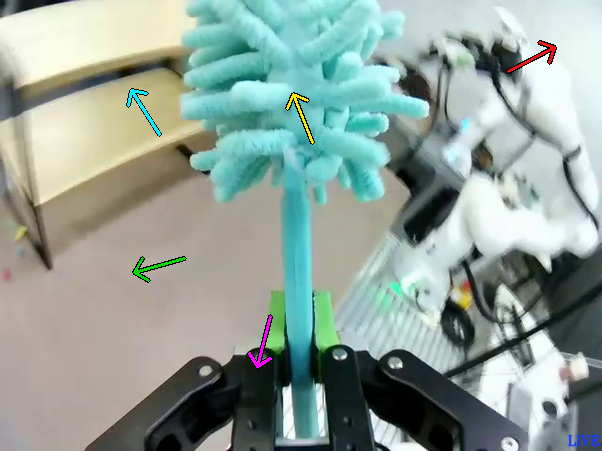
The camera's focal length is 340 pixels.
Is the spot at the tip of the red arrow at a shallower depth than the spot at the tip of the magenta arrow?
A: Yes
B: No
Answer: B
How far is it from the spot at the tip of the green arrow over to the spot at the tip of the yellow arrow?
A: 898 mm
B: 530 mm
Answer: B
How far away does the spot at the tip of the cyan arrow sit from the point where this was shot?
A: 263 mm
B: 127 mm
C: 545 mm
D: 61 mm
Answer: C
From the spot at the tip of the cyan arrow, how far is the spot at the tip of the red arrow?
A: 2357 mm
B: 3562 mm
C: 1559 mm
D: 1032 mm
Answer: B
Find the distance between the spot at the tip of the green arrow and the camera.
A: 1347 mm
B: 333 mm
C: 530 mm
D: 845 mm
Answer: C
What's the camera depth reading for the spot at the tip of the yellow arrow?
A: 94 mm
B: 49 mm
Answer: A
